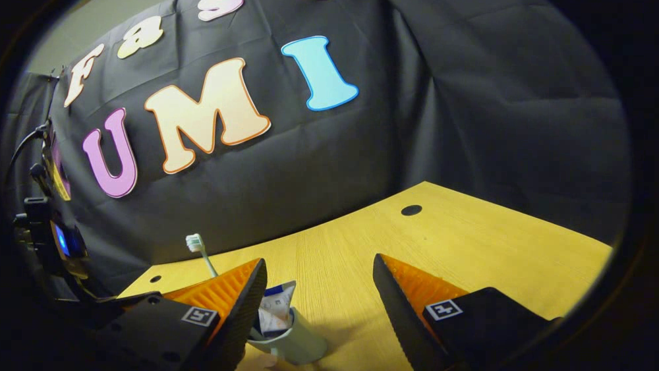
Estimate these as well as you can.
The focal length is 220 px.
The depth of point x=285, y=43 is 472 mm.
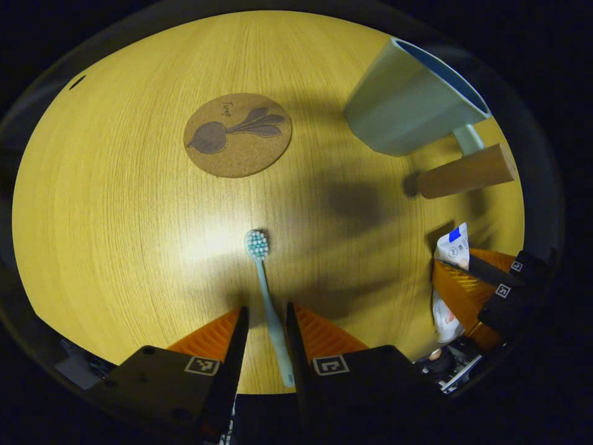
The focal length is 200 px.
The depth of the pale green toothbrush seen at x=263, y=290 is 128 mm.
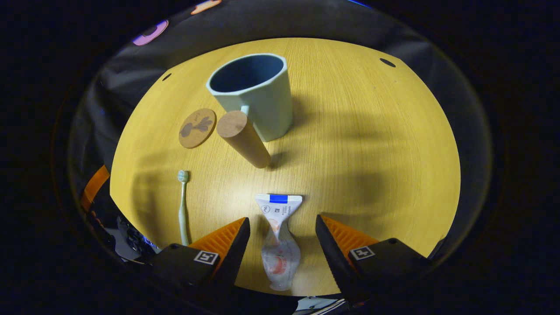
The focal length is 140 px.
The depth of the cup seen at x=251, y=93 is 81 mm.
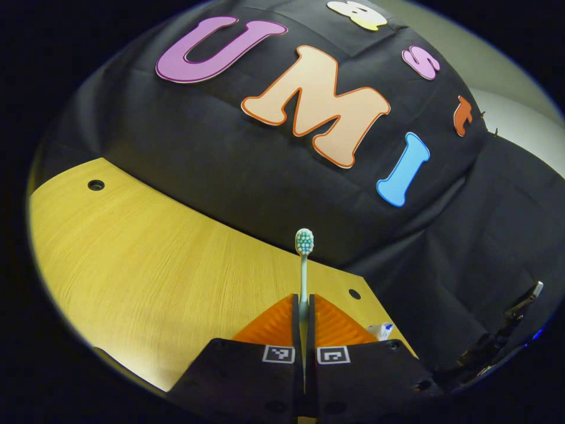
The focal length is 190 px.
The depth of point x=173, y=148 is 409 mm.
